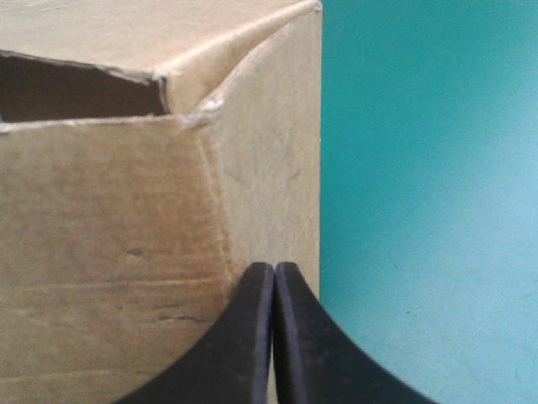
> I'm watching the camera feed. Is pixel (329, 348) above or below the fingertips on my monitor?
Below.
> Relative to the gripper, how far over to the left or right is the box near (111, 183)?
Left: 35 mm.
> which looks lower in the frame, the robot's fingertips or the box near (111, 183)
The robot's fingertips.
